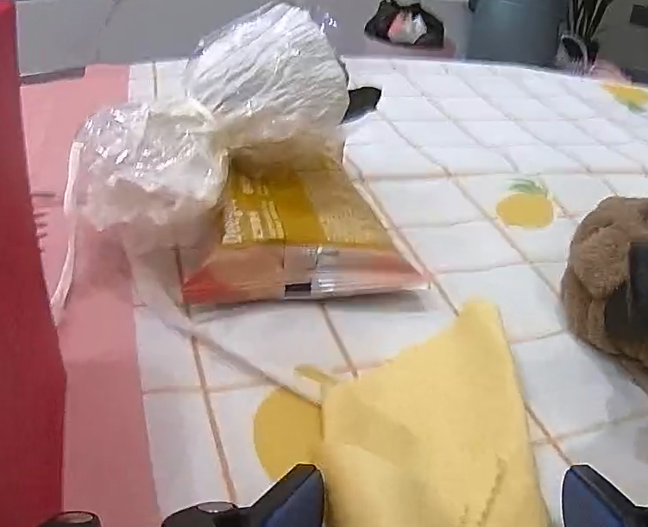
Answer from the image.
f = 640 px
What depth would a depth sensor at the camera report for the surface at (262, 46)?
1. 40.7 cm
2. 12.3 cm
3. 22.4 cm
4. 74.0 cm
3
In terms of depth, which comes first from the camera: the surface at (613, 205) or the surface at (138, 457)?
1. the surface at (138, 457)
2. the surface at (613, 205)
1
What is the distance between the camera and the surface at (66, 261)?
1. 10.7 cm
2. 16.0 cm
3. 23.9 cm
4. 7.2 cm
3
For my depth test, please say which of the surface at (349, 372) and the surface at (430, 43) is the farther object.
1. the surface at (349, 372)
2. the surface at (430, 43)
2
From this vantage point, how far off is the surface at (220, 395)?
1. 6.3 cm
2. 10.9 cm
3. 18.7 cm
3
How far would I have to move to get from the surface at (138, 457) to the surface at (349, 372) in a straight line?
1. 7.1 cm
2. 3.8 cm
3. 13.2 cm
1
